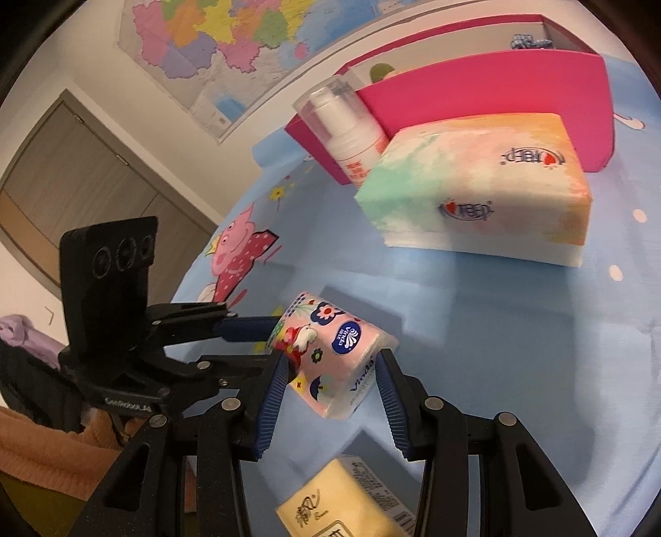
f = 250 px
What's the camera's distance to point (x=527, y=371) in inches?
3.3in

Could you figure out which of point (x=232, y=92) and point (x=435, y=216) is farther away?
point (x=232, y=92)

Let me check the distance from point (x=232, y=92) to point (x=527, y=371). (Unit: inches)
27.4in

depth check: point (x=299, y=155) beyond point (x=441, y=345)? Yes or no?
yes

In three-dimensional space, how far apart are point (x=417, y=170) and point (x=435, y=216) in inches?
1.0in

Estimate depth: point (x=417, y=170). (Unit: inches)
4.5in

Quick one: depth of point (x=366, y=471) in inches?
3.8in

